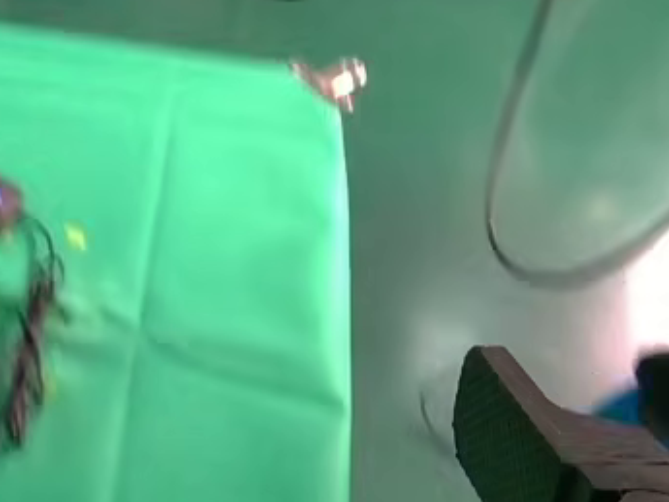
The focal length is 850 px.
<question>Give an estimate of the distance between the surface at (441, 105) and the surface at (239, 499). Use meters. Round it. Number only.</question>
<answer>1.6</answer>
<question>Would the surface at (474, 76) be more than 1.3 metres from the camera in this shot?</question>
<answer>Yep</answer>
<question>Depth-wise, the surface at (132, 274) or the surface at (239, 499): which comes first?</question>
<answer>surface at (239, 499)</answer>
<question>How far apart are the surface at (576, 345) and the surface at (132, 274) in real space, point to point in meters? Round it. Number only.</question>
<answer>1.2</answer>
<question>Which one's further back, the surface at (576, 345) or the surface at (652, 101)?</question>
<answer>surface at (652, 101)</answer>
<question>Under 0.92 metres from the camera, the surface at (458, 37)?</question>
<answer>Nope</answer>
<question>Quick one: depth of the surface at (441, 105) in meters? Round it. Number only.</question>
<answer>2.0</answer>
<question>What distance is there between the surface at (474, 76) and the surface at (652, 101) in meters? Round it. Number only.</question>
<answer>0.4</answer>
